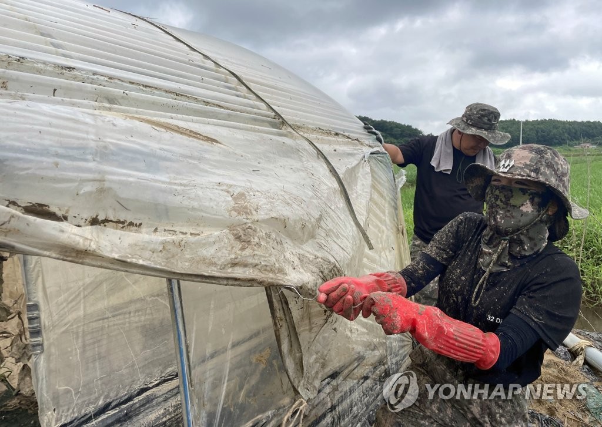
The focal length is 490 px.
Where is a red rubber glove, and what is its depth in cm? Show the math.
Position in the image: (432, 329)
Edges: (365, 301), (498, 356)
Span in the image = √((498 - 365)² + (356 - 301)²) = 144 px
True span ≈ 35.4 cm
Distance = focal length · true span / span in the image = 490 · 35.4 / 144 = 120.5 cm
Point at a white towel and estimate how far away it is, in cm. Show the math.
Position in the image: (447, 154)
Edges: (434, 152), (495, 159)
Span in the image = √((495 - 434)² + (159 - 152)²) = 61 px
True span ≈ 30.2 cm
Distance = focal length · true span / span in the image = 490 · 30.2 / 61 = 242.6 cm
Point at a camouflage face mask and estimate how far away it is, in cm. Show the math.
Position in the image: (512, 208)
Edges: (487, 211), (545, 205)
Span in the image = √((545 - 487)² + (211 - 205)²) = 58 px
True span ≈ 15.6 cm
Distance = focal length · true span / span in the image = 490 · 15.6 / 58 = 131.8 cm
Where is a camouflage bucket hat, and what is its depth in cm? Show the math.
Position in the image: (529, 170)
Edges: (467, 168), (569, 178)
Span in the image = √((569 - 467)² + (178 - 168)²) = 102 px
True span ≈ 27.0 cm
Distance = focal length · true span / span in the image = 490 · 27.0 / 102 = 129.7 cm
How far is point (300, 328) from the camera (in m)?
1.258
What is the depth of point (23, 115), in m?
0.880
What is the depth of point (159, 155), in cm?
100.3
